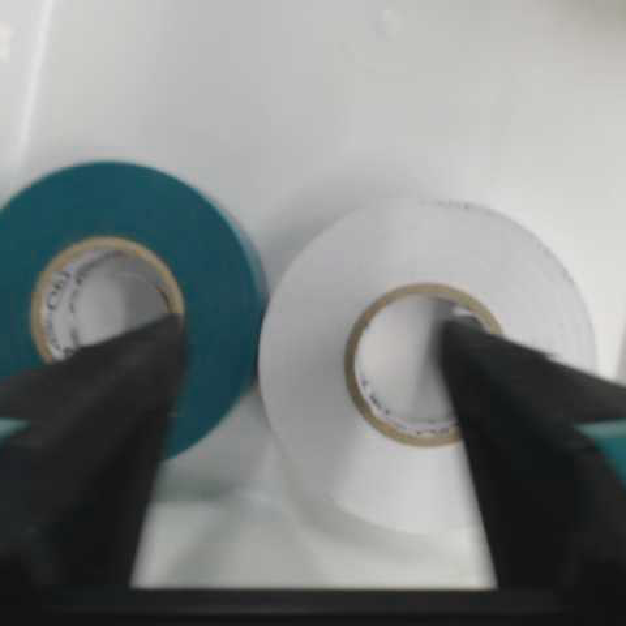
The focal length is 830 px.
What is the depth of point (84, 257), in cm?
19.5
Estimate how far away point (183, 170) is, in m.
0.207
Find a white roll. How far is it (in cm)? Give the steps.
Location: (361, 416)
Opposite edges: (312, 487), (513, 222)
Size in pixels = √((513 - 312)² + (487 - 222)²) = 333 px
Actual size ≈ 7.3 cm
Depth = focal length · actual size / size in pixels = 830 · 7.3 / 333 = 18.2 cm
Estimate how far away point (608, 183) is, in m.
0.197
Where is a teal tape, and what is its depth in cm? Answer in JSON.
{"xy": [124, 201], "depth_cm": 19.0}
